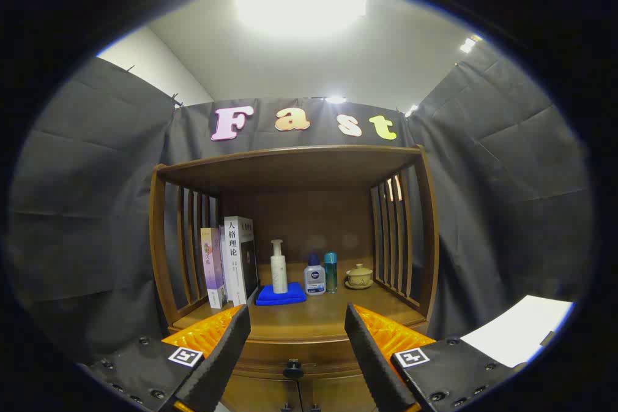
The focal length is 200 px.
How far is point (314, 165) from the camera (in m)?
0.408
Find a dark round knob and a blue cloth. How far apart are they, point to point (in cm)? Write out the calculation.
Dark round knob: at (294, 372), depth ≈ 28.6 cm
Blue cloth: at (269, 299), depth ≈ 49.7 cm
Offset across the image ≈ 12.4 cm
Depth offset = 49.7 − 28.6 = 21.1 cm
Total distance = √(offset across the image² + depth offset²) = √(12.4² + 21.1²) = 24.5 cm
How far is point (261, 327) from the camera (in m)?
0.360
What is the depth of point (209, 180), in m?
0.442
